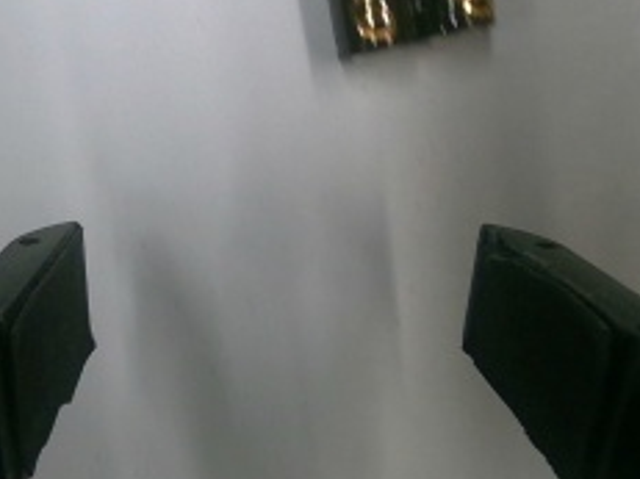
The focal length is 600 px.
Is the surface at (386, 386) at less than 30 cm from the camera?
yes
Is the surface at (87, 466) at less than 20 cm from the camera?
yes
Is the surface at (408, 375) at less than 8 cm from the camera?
no
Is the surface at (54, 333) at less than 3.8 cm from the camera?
no
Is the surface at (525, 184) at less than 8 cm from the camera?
no
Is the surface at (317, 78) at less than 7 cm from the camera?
no
